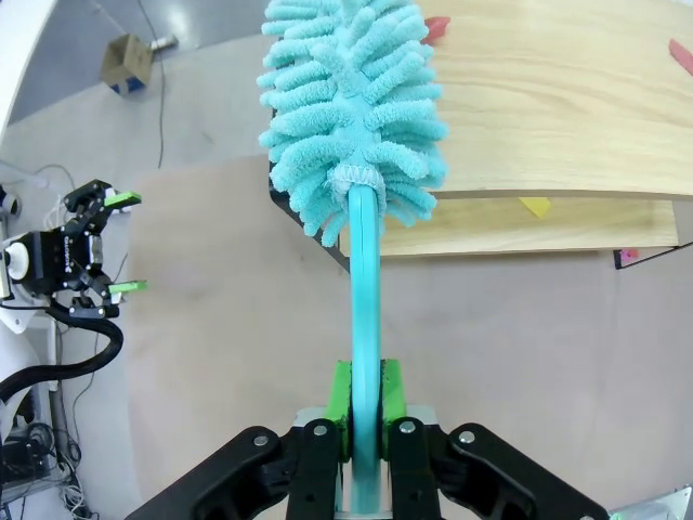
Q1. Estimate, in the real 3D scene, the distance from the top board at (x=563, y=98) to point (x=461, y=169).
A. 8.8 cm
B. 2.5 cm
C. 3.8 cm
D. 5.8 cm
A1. A

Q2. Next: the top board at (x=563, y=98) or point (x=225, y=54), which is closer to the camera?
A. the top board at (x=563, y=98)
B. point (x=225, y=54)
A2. A

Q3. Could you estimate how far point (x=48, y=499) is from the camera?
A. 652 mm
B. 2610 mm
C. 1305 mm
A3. C

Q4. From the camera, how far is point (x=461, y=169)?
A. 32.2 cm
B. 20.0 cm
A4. B

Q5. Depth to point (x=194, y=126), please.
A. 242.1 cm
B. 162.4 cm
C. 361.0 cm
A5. B

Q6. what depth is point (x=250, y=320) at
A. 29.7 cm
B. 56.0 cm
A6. B

